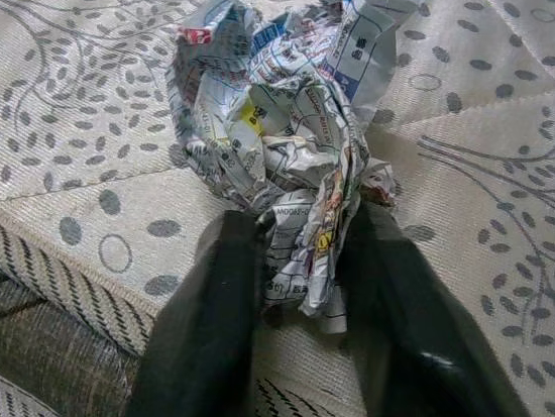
Estimate how far from the lens the spot at (116, 235) is. I need it in inches.
=> ~3.9 inches
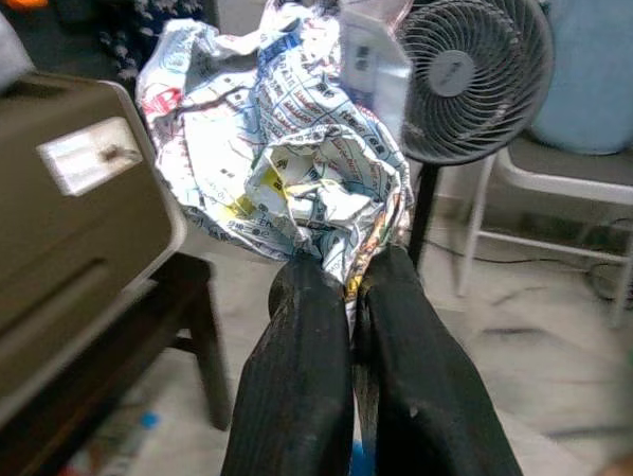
Estimate how far from the lens the spot at (408, 331) is. I need it in inches.
=> ~2.6 inches
